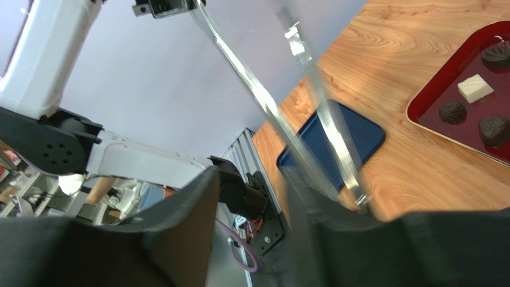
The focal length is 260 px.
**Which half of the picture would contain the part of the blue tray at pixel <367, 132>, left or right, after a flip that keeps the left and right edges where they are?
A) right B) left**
A

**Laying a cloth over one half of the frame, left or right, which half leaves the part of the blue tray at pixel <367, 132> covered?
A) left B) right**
B

